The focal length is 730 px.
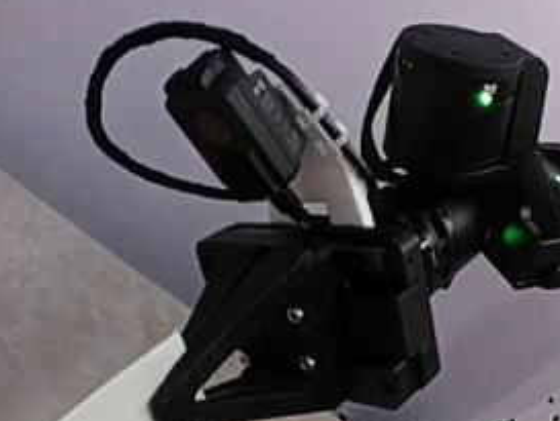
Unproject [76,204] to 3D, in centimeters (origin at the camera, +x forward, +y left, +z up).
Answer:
(85.3, 24.4, 0.9)

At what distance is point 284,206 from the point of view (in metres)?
0.28

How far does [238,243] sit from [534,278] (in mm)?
157

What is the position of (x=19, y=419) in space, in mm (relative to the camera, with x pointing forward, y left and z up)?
(481, 187, -148)

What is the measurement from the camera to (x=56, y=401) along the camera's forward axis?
1.706 ft

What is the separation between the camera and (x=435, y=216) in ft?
1.06

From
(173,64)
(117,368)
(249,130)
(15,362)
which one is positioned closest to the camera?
(249,130)

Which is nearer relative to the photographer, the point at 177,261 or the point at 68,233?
the point at 68,233

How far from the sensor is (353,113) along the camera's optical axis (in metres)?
0.75

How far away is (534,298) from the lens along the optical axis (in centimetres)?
74.3

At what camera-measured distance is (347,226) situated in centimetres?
28.1

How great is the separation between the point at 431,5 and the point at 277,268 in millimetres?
522

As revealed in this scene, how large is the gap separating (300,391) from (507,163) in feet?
0.46

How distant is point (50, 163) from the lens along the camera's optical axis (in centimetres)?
85.3

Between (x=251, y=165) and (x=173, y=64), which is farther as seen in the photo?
(x=173, y=64)

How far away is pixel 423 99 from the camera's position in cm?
31.0

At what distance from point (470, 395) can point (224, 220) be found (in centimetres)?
34.1

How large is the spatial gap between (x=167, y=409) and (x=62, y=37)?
0.67m

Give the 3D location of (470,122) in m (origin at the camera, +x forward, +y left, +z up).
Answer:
(0.304, -0.082, 0.039)

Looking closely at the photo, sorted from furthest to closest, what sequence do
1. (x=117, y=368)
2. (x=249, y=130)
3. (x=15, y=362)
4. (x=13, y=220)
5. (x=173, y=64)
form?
1. (x=173, y=64)
2. (x=13, y=220)
3. (x=117, y=368)
4. (x=15, y=362)
5. (x=249, y=130)

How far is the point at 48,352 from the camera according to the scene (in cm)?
56.6

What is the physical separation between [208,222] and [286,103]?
55.8cm

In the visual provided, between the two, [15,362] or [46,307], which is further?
[46,307]
